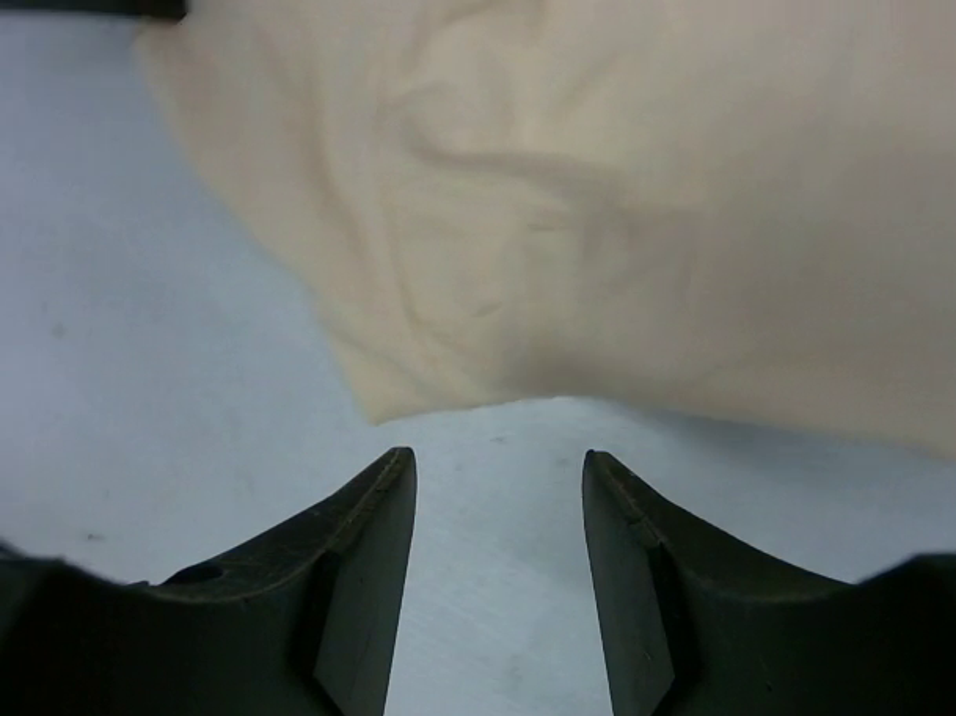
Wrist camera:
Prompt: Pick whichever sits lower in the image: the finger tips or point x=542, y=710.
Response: point x=542, y=710

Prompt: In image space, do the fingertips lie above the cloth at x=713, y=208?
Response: no

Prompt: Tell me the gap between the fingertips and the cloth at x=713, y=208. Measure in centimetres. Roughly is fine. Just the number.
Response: 10

